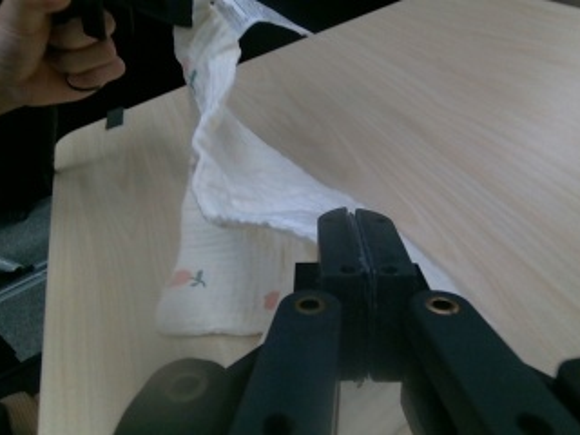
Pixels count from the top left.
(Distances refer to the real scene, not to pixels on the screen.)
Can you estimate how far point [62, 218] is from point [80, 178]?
2.4 in.
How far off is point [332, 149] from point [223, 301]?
6.5 in.
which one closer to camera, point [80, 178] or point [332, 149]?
Point [332, 149].
